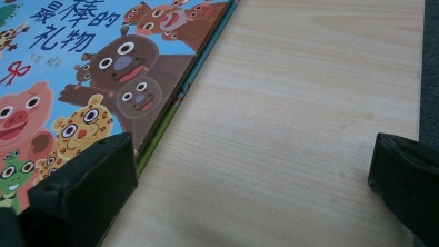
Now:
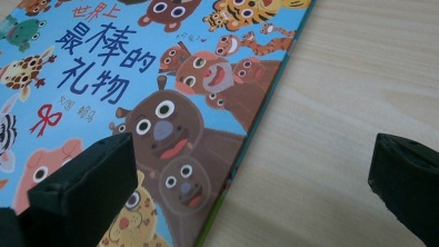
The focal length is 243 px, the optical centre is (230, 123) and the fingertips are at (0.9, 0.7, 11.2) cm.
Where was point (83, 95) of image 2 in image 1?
[53, 50]
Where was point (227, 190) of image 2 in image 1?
[180, 102]
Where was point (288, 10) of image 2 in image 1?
out of view
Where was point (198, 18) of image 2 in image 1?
out of view
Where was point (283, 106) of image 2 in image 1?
[232, 38]
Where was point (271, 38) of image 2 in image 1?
out of view
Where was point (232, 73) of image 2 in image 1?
[185, 15]
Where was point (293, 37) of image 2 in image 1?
out of view
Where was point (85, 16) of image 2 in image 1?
out of view
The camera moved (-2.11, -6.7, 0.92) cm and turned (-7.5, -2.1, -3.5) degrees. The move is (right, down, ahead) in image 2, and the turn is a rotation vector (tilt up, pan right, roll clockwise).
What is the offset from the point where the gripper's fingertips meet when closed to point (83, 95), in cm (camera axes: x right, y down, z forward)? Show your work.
In image 1: (53, 50)
Lens distortion: small
With the camera's turn undone = (53, 50) rotated by (7.5, 2.1, 3.5) degrees = (63, 5)
Parallax in y = 5 - 95 = -90 px
Pixels from centre = 5 - 123 = -118 px
Depth = (focal length · move down - pixels from centre · move ahead) / parallax = (243 · (-6.7) - (-118) · 0.92) / (-90) = (-1628.1 - (-108.56)) / (-90) = -1519.54 / (-90) = 16.9 cm
Right of the camera = (x - centre x) · depth / focal length = (83 - 230) · 16.9 / 243 = -10.2 cm
Down from the camera = (y - centre y) · depth / focal length = (95 - 123) · 16.9 / 243 = -1.9 cm
From the fingertips = (right, down, depth) - fingertips = (-10.2, -1.9, 16.9) - (0.9, 0.7, 11.2) = (-11.1, -2.6, 5.7) cm
Between the fingers? no
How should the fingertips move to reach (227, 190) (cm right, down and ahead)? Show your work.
In image 1: (180, 102)
Lens distortion: small
With the camera's turn undone = (180, 102) rotated by (7.5, 2.1, 3.5) degrees = (191, 67)
Parallax in y = 67 - 190 = -123 px
Pixels from centre = 67 - 123 = -56 px
Depth = (focal length · move down - pixels from centre · move ahead) / parallax = (243 · (-6.7) - (-56) · 0.92) / (-123) = (-1628.1 - (-51.52)) / (-123) = -1576.58 / (-123) = 12.8 cm
Right of the camera = (x - centre x) · depth / focal length = (227 - 230) · 12.8 / 243 = -0.2 cm
Down from the camera = (y - centre y) · depth / focal length = (190 - 123) · 12.8 / 243 = 3.5 cm
From the fingertips = (right, down, depth) - fingertips = (-0.2, 3.5, 12.8) - (0.9, 0.7, 11.2) = (-1.1, 2.8, 1.6) cm
Between the fingers? no
